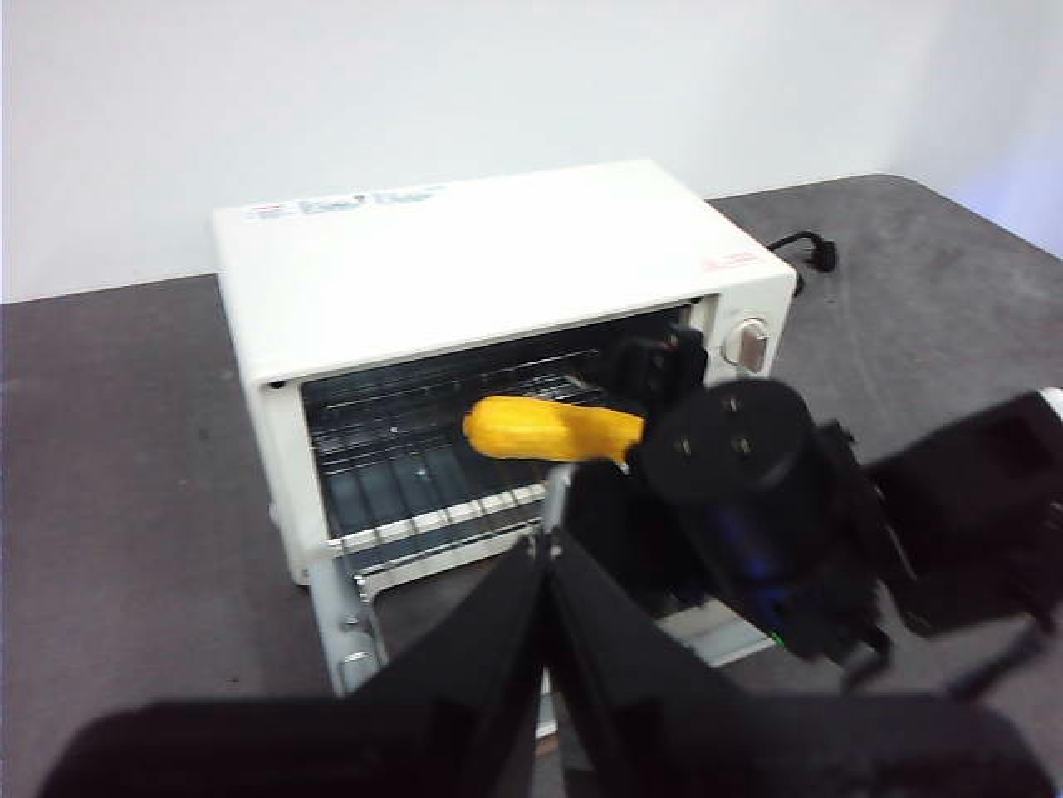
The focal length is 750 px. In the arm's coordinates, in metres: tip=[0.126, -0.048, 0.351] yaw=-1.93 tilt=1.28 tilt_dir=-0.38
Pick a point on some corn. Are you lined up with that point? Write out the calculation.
Corn: at (548, 429)
Going straight down, the gripper lands: below the image
Offset right in the image ~ 0.014 m
Offset up in the image ~ 0.287 m
Image right, in the arm's axes = (cos(yaw), sin(yaw)) = (cos(-1.93), sin(-1.93)) = (-0.352, -0.936)
Image up, in the arm's axes = (-sin(yaw), cos(yaw)) = (0.936, -0.352)
Move = offset right * image right + offset up * image up = 0.014 * (-0.352, -0.936) + 0.287 * (0.936, -0.352) = (0.264, -0.114) m
Goal = tip + move = (0.126, -0.048) + (0.264, -0.114) = (0.390, -0.162) m
Distance to move = sqrt(0.264**2 + (-0.114)**2) = 0.288 m
Lined up (within 0.02 m)? 0.288 >= 0.02, so no
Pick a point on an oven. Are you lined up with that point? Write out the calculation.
Oven: at (450, 250)
Going straight down, the gripper lands: below the image
Offset right in the image ~ -0.054 m
Offset up in the image ~ 0.378 m
Image right, in the arm's axes = (cos(yaw), sin(yaw)) = (cos(-1.93), sin(-1.93)) = (-0.352, -0.936)
Image up, in the arm's axes = (-sin(yaw), cos(yaw)) = (0.936, -0.352)
Move = offset right * image right + offset up * image up = -0.054 * (-0.352, -0.936) + 0.378 * (0.936, -0.352) = (0.373, -0.083) m
Goal = tip + move = (0.126, -0.048) + (0.373, -0.083) = (0.499, -0.131) m
Distance to move = sqrt(0.373**2 + (-0.083)**2) = 0.382 m
Lined up (within 0.02 m)? 0.382 >= 0.02, so no
